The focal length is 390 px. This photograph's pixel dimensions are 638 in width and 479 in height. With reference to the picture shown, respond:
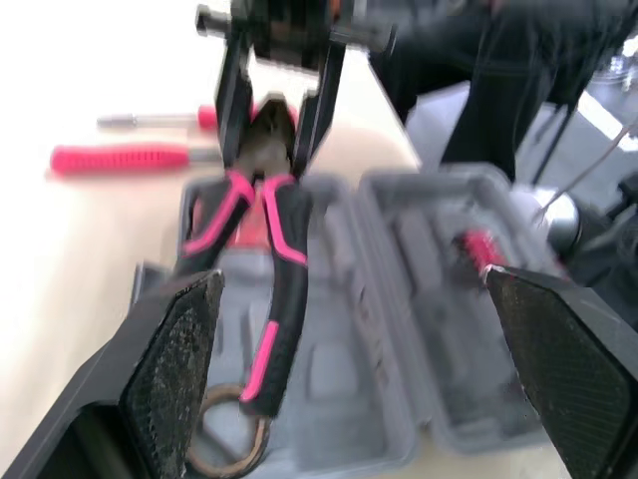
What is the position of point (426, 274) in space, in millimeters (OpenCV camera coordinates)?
(65, 21, 244)

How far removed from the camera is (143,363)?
0.06 m

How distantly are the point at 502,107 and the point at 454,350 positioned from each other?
875 millimetres

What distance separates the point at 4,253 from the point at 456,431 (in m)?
0.30

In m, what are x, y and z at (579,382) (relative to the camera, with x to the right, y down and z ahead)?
(0.044, 0.024, 0.067)

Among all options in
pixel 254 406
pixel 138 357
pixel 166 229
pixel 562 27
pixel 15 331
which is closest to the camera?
pixel 138 357

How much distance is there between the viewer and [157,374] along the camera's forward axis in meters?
0.06

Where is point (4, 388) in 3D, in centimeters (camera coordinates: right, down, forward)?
(-16.9, 7.8, 20.6)

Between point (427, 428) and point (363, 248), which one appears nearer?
point (427, 428)

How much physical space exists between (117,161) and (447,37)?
0.93 m

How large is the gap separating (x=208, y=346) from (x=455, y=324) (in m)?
0.18

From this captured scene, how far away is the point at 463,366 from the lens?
21.5 cm

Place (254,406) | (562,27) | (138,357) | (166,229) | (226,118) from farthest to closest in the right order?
(562,27)
(166,229)
(226,118)
(254,406)
(138,357)

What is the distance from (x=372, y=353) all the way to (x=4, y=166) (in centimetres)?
32.0

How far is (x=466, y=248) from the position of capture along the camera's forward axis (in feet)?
0.86

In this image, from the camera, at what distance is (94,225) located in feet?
0.90

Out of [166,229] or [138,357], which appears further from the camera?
[166,229]

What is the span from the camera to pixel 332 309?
23.1 centimetres

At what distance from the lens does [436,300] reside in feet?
0.79

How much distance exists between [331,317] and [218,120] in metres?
0.12

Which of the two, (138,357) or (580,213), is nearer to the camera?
(138,357)

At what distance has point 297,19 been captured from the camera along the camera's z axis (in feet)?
0.57

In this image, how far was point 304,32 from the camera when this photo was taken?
17.4 cm
